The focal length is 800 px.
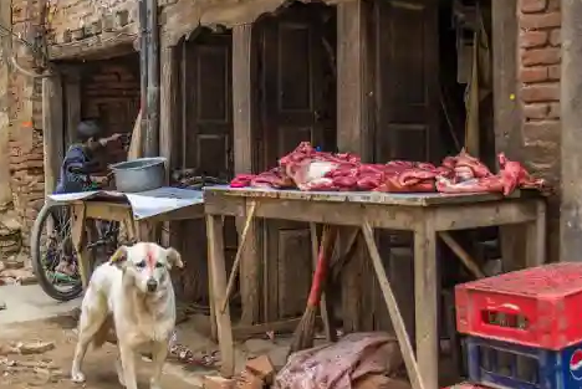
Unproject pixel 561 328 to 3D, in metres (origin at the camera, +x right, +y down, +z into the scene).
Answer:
(1.11, 0.56, 3.42)

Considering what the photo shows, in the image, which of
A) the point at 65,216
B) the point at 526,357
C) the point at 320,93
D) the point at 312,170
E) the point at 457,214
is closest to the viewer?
the point at 526,357

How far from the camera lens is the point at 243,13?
688 cm

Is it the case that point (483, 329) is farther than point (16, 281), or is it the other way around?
point (16, 281)

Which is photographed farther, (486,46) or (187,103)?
(187,103)

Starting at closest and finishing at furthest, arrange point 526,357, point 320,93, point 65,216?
point 526,357, point 320,93, point 65,216

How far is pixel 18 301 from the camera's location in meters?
8.32

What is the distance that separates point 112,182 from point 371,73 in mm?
3782

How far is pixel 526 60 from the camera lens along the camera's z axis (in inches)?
185

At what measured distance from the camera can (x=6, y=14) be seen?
11.2m

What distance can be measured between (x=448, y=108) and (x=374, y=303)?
2.01 meters

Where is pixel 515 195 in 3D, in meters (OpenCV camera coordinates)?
(1.19, 0.01, 4.43)

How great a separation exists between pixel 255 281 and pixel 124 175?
1.65 metres

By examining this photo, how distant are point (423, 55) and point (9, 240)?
7.04 m

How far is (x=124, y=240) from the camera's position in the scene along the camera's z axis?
291 inches

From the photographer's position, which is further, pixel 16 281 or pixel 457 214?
pixel 16 281

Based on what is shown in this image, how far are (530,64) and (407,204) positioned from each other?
1226 mm

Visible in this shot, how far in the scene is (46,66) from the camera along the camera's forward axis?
10.5 m

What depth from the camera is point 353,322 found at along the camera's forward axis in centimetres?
600

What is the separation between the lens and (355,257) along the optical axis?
6.00 meters

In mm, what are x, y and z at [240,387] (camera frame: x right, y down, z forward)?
(-329, 1263, 5199)

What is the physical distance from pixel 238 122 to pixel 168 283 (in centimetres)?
239

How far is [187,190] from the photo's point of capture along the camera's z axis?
7.05 metres
